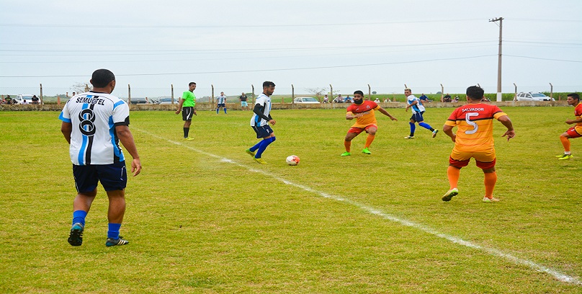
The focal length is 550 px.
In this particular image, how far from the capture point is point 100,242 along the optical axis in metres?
5.58

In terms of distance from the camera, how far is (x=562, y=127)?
73.7 ft

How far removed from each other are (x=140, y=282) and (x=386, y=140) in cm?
1452

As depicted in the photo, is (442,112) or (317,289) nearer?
(317,289)

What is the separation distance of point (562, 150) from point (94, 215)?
12.5 m

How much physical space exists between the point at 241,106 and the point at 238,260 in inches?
1722

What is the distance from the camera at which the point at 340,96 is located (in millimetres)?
53594

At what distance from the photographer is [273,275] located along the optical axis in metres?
4.55

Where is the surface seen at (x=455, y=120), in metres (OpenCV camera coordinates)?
(2.33, -0.37, 7.79)

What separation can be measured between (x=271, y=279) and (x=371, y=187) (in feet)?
15.4

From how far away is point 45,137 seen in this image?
60.1 ft

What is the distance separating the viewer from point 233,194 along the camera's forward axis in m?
8.32

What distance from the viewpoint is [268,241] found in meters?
5.61

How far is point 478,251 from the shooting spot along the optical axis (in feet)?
17.1

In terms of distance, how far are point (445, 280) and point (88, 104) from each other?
3.59 m

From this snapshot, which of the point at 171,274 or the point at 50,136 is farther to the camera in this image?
the point at 50,136

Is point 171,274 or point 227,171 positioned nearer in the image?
point 171,274

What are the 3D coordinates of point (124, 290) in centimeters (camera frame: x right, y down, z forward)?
(-127, 109, 422)

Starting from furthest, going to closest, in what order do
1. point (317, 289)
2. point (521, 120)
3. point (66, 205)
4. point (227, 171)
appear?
point (521, 120) > point (227, 171) > point (66, 205) > point (317, 289)

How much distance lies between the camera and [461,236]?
18.9 feet

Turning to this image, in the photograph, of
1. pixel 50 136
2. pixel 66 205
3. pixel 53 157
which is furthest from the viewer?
pixel 50 136

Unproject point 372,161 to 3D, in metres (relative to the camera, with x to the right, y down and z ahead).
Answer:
(1.85, 0.34, 12.62)

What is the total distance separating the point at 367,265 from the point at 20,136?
676 inches
